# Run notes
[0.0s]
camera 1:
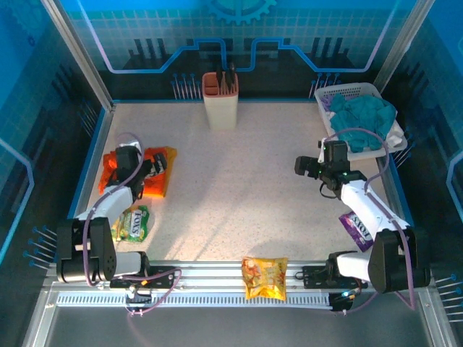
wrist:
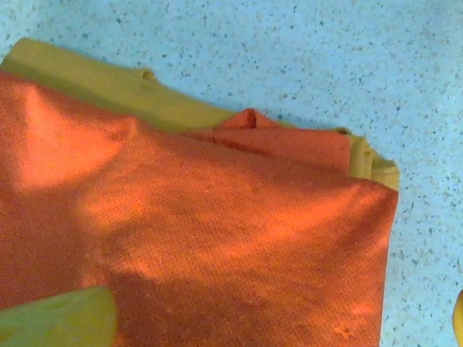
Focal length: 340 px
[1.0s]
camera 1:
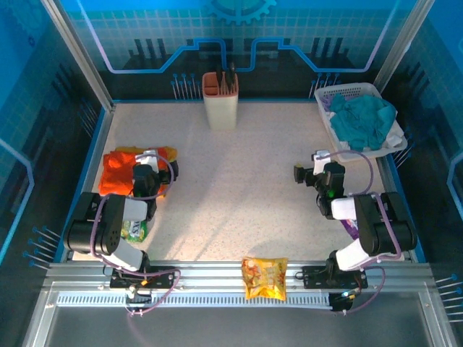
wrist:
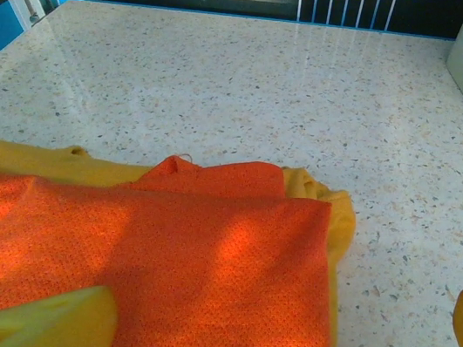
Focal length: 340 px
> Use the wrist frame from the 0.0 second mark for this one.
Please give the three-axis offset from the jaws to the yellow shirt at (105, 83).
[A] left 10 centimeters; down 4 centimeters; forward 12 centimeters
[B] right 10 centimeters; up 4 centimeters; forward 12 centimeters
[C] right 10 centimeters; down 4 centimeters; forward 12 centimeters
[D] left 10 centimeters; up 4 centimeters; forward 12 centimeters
D
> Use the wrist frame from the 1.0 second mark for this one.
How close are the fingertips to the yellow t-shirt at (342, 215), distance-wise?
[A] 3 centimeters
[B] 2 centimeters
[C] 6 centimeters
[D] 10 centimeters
D
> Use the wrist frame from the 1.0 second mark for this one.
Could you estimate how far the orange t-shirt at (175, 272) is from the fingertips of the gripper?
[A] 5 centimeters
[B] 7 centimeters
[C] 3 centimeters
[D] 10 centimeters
A
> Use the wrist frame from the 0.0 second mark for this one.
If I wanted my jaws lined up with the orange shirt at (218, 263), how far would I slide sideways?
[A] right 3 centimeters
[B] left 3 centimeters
B
